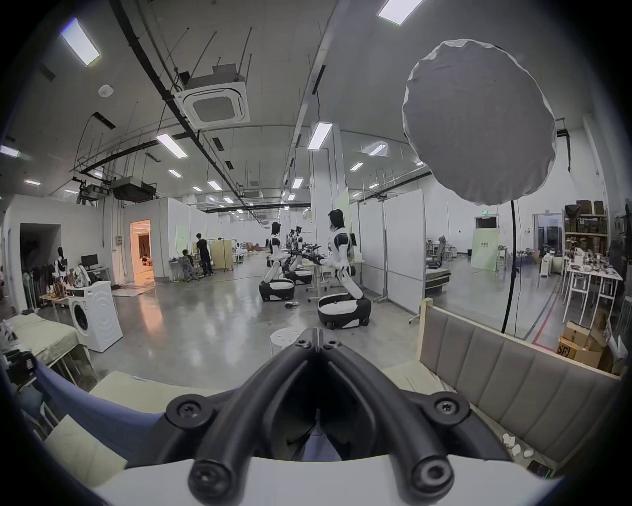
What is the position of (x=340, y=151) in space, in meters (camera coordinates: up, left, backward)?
(3.567, -0.853, -5.884)

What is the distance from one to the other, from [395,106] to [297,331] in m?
6.442

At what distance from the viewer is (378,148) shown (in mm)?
6897

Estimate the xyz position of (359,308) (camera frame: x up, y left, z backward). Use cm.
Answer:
(-71.3, -56.9, -232.4)

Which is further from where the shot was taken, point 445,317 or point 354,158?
point 354,158

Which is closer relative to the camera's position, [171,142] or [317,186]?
[171,142]

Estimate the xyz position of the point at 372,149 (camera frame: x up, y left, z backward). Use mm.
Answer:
(4433, -2396, -6956)

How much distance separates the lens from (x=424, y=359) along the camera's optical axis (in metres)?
0.835

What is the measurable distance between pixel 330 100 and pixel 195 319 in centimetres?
632.9

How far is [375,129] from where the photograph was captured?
19.224ft

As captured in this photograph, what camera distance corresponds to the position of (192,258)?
5.777 metres

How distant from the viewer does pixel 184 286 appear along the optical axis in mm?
4838

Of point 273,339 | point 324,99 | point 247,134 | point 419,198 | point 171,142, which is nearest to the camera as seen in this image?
point 273,339

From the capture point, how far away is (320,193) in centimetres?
595.1

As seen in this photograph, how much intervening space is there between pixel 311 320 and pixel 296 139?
16.388 feet

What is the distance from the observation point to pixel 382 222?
3210mm

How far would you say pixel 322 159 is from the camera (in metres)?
5.829

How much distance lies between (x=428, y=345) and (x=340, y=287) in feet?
11.674

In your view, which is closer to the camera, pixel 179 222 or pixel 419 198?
pixel 419 198

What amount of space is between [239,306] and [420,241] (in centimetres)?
334.5

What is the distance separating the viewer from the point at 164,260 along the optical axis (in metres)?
5.386

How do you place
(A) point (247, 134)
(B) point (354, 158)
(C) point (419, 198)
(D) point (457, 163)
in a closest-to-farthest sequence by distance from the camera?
1. (D) point (457, 163)
2. (C) point (419, 198)
3. (A) point (247, 134)
4. (B) point (354, 158)

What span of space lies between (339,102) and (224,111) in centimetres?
380.8
